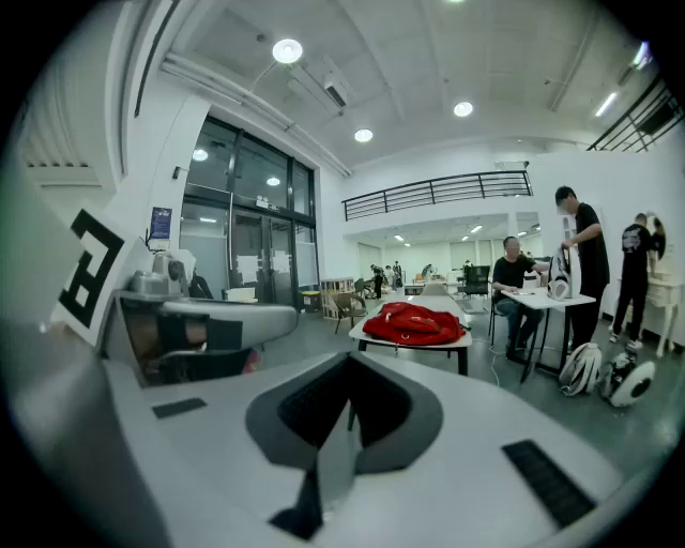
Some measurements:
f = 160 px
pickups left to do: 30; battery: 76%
Is the red bag located at x=415, y=323 nearer to the camera than the point at x=375, y=189, or the other way round?
the red bag located at x=415, y=323
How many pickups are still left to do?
There are 30 pickups left to do.
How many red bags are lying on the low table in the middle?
Just one.
Any idea how far the red bag located at x=415, y=323 is from the point at x=477, y=164?
about 19 feet
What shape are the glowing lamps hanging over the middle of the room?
They are round.
The point at x=395, y=160 vs the point at x=291, y=279: is the first one nearer the camera? (Y/N)
N
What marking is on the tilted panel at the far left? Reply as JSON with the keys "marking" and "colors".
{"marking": "blocky geometric shape", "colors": ["black", "white"]}
